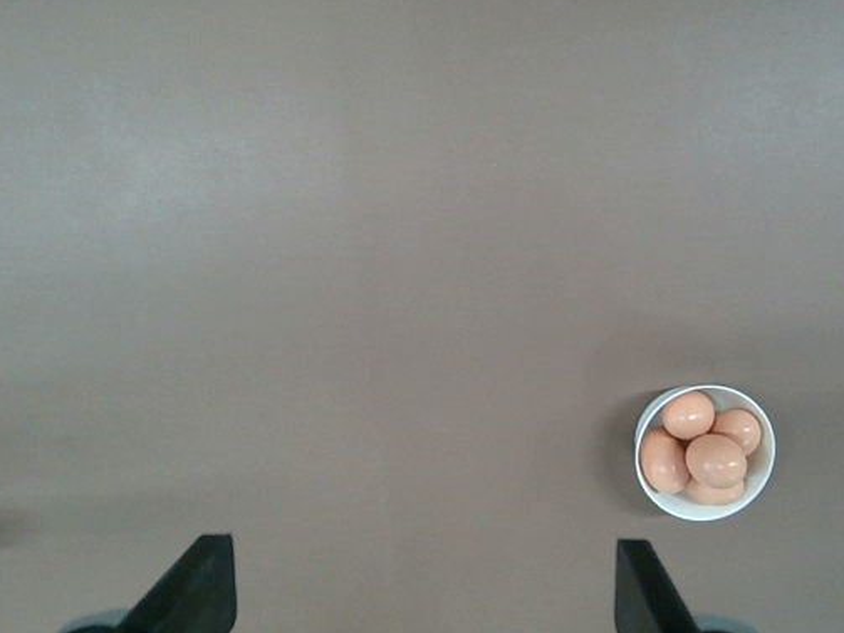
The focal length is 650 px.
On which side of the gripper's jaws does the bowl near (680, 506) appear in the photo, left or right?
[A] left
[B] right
B
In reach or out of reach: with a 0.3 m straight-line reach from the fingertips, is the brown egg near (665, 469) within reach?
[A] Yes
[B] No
B
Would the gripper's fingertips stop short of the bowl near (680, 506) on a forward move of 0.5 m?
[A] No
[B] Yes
A
